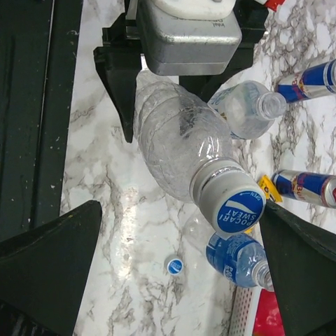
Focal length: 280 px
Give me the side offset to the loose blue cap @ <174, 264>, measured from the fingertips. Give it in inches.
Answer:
Left 0.7 inches.
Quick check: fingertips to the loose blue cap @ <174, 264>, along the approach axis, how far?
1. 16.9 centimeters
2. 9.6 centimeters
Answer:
2.
